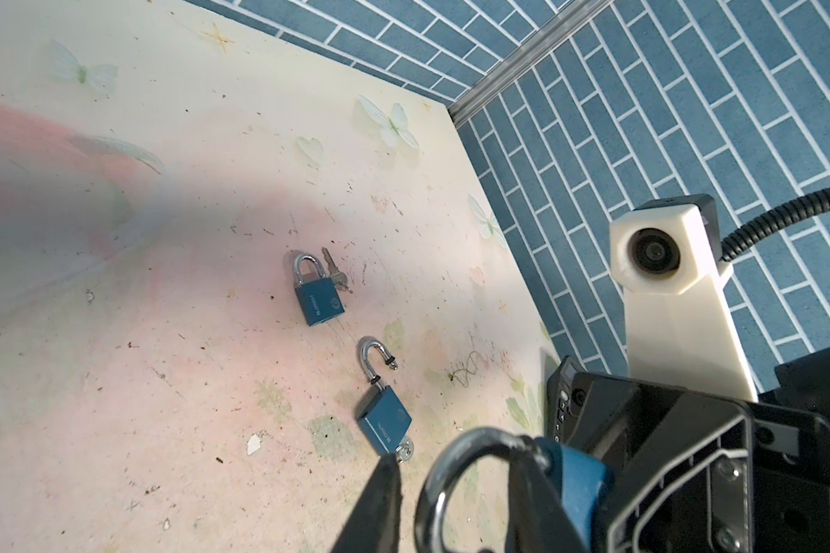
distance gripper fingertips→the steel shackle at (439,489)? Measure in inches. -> 0.7 in
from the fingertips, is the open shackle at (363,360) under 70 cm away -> yes
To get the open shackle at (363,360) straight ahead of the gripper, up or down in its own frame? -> down
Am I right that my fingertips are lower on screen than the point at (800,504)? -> no
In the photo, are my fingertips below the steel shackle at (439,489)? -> no
